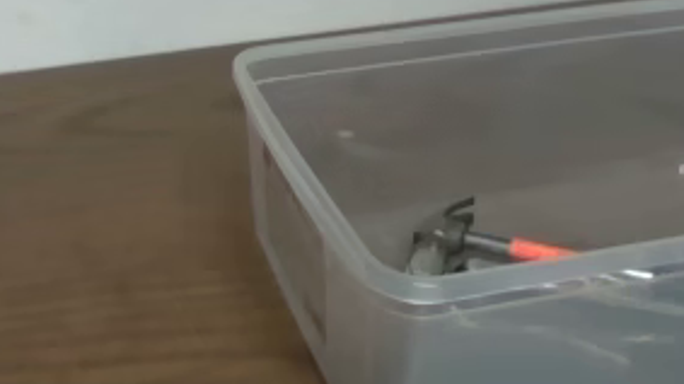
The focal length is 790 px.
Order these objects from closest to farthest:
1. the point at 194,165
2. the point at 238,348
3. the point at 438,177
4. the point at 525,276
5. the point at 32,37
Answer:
the point at 525,276, the point at 238,348, the point at 438,177, the point at 194,165, the point at 32,37

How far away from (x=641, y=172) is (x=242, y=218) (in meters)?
0.227

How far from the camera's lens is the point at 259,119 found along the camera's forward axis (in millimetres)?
313

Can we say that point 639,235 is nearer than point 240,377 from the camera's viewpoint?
No

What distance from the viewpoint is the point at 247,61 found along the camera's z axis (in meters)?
0.355

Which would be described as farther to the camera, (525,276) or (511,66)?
(511,66)

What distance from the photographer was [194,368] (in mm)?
335

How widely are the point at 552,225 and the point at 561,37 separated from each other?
3.78 inches

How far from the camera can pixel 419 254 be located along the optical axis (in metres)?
0.405

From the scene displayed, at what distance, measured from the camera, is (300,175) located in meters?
0.284

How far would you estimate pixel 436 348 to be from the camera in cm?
26.3

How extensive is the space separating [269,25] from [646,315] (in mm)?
393

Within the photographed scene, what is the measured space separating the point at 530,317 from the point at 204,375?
0.455ft

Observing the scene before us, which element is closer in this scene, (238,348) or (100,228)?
(238,348)

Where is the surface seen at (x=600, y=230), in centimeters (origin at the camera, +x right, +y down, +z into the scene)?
(12.7, 1.9, 43.4)

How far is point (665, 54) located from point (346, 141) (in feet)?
0.594

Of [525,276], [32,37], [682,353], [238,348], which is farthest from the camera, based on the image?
[32,37]

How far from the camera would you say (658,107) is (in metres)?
0.472

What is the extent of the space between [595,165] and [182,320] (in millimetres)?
252

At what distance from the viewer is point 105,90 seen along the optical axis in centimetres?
54.4

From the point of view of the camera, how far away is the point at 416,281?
247 millimetres

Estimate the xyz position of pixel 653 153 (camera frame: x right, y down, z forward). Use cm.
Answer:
(17.1, -2.3, 48.7)

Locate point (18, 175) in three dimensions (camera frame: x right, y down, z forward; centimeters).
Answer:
(-19.4, -1.0, 44.6)
